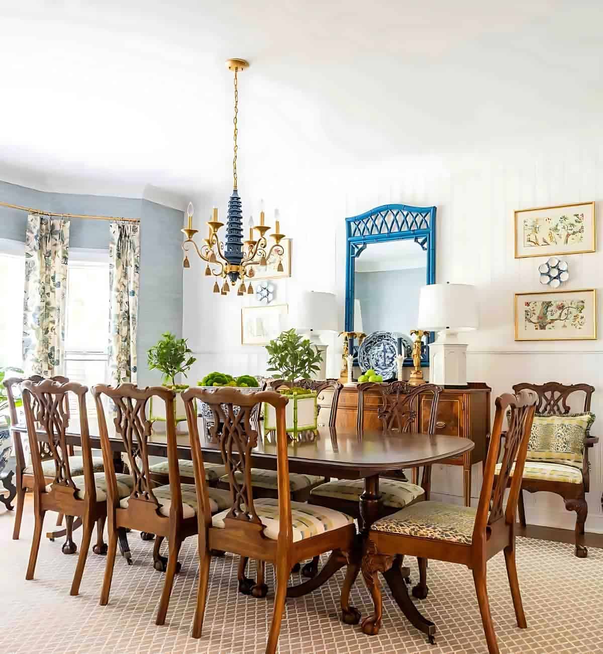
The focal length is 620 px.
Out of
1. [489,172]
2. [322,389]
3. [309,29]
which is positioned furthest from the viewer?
[489,172]

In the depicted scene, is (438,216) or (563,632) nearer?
(563,632)

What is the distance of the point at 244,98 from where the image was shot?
3959mm

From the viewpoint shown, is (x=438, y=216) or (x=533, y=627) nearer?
(x=533, y=627)

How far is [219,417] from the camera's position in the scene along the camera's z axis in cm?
243

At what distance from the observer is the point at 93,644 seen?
8.14ft

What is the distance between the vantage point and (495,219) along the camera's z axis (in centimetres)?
489

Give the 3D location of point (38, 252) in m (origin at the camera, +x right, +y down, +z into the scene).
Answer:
(-2.36, -0.67, 5.54)

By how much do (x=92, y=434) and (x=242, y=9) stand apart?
2.28 metres

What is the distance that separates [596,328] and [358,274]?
195 centimetres

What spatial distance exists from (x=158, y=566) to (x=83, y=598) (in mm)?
480

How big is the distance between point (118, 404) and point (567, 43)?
9.58 feet

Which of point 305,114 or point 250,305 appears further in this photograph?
point 250,305

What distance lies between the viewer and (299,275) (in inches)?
227

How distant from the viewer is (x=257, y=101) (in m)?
4.01

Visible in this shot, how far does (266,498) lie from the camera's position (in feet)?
9.75

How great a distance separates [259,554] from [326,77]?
8.83 ft

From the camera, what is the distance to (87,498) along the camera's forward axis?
3010 mm

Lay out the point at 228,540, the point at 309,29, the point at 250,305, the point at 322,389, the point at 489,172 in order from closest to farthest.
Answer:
the point at 228,540
the point at 309,29
the point at 322,389
the point at 489,172
the point at 250,305

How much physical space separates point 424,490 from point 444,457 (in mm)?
1052

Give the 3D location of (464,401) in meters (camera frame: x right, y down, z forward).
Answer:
(1.16, 0.53, 4.39)

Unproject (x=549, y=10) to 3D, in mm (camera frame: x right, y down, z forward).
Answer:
(1180, -1502, 2932)

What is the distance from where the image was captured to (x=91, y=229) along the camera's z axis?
591cm
